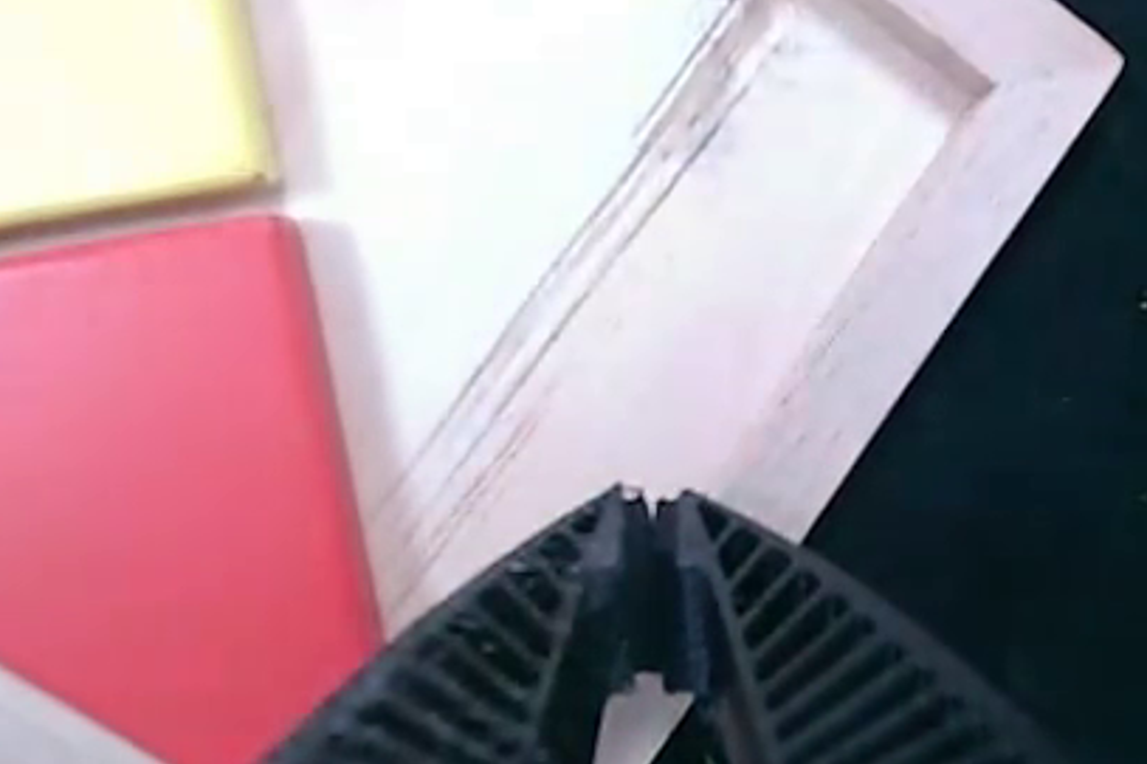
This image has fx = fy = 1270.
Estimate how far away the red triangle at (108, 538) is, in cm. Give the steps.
Real size ≈ 4.9 cm
Opposite edges: (53, 249), (148, 747)
Size in the image = √((148 - 53)² + (747 - 249)²) = 507 px
Depth = focal length · real size / size in the image = 1270 · 4.9 / 507 = 12.3 cm
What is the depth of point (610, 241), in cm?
13.6
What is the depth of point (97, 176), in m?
0.120
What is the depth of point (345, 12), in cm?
13.1
